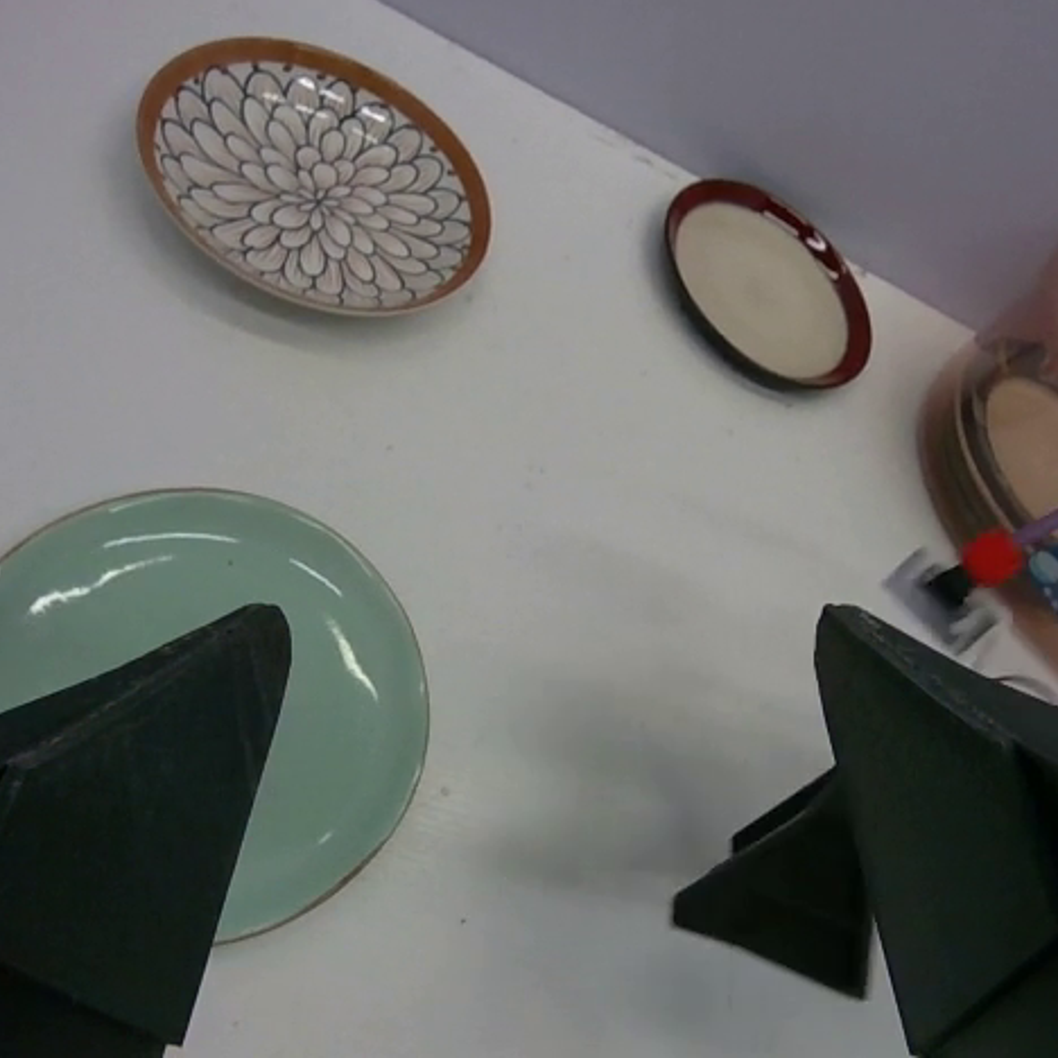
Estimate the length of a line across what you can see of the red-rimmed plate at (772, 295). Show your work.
Physical span ≈ 19.4 cm
Opposite edges: (679, 192), (848, 378)
Span in the image = sqrt((848 - 679)^2 + (378 - 192)^2) = 251 px
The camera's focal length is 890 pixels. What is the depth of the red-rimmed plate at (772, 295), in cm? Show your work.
Distance = focal length * physical span / span in the image = 890 * 19.4 / 251 = 68.8 cm
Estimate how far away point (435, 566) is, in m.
0.468
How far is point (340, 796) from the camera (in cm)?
38.9
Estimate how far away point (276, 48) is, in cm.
53.3
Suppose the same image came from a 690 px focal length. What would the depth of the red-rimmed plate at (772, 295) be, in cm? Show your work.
Distance = focal length * physical span / span in the image = 690 * 19.4 / 251 = 53.3 cm
